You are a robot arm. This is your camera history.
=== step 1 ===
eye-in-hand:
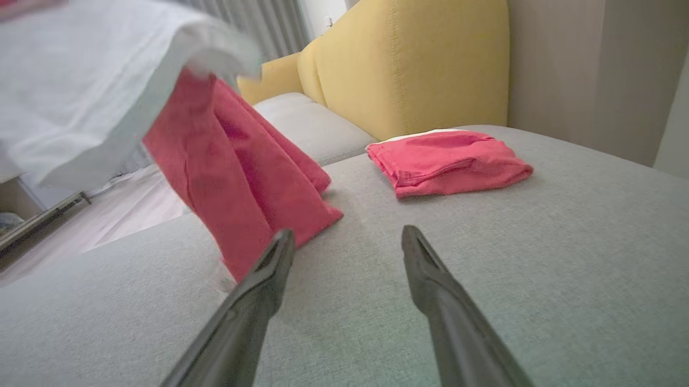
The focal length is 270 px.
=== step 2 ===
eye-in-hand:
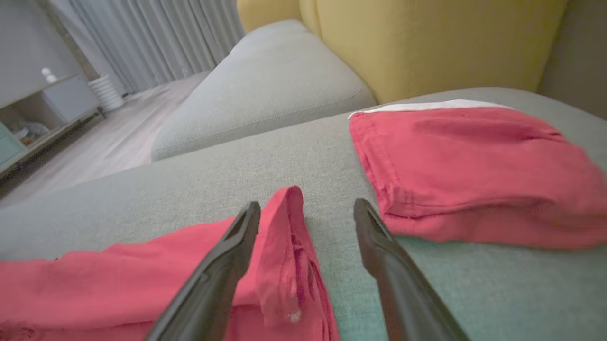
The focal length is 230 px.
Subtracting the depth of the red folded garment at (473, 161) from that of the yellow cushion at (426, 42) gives 236 millimetres.
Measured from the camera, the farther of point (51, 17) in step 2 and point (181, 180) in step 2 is point (51, 17) in step 2.
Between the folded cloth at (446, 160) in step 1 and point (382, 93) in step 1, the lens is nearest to the folded cloth at (446, 160) in step 1.
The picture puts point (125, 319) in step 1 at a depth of 256 millimetres.
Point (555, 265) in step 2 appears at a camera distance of 127 millimetres.
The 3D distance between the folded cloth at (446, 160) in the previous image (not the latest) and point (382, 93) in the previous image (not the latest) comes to 424 millimetres.
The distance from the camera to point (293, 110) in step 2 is 498 millimetres.
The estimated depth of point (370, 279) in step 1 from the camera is 226 millimetres.
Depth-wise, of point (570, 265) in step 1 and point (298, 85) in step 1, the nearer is point (570, 265) in step 1.
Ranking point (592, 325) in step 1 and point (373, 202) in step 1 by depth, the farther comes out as point (373, 202) in step 1.
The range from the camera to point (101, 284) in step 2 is 155 millimetres.
